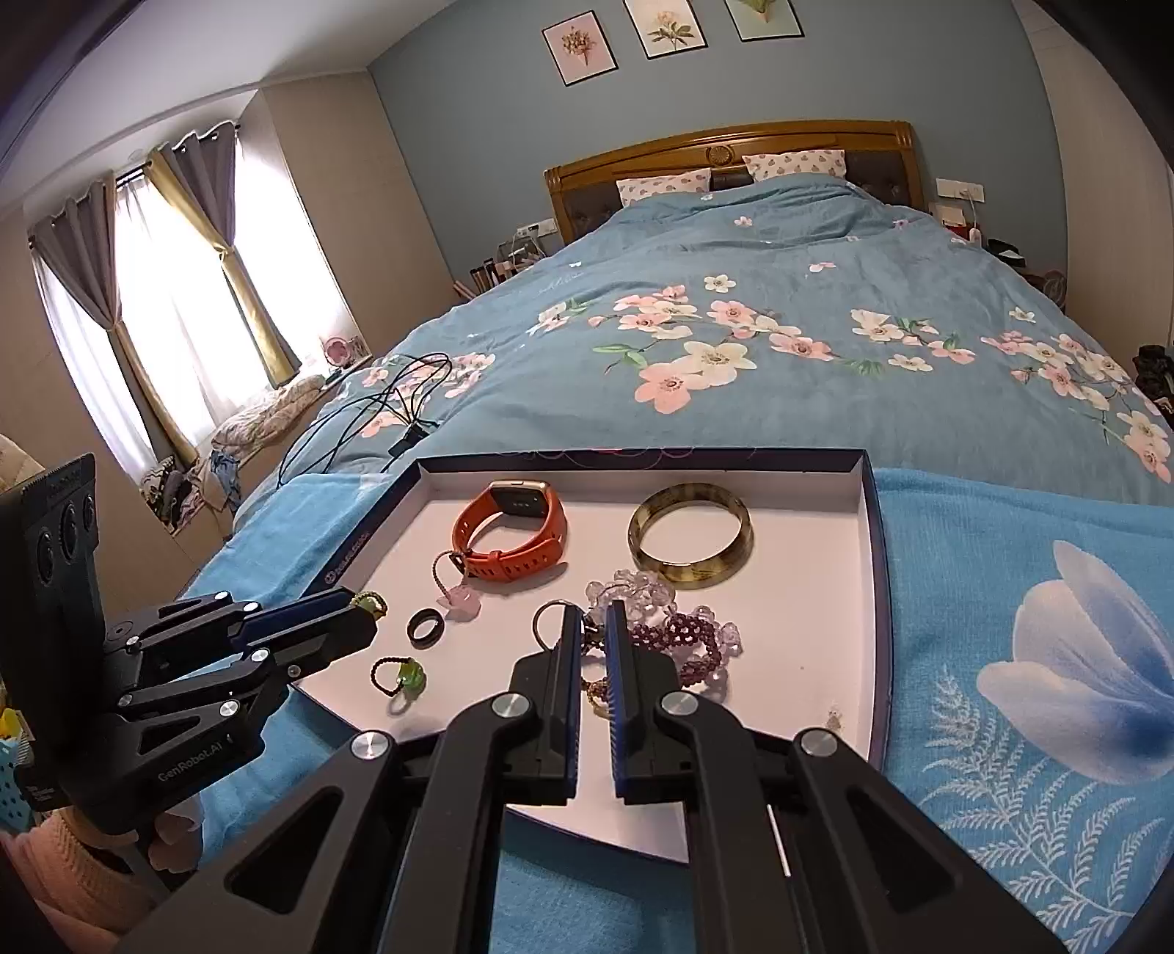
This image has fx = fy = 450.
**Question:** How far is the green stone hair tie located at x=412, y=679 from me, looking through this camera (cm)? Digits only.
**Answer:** 19.7

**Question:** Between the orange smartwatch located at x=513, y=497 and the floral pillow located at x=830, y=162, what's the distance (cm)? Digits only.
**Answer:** 192.9

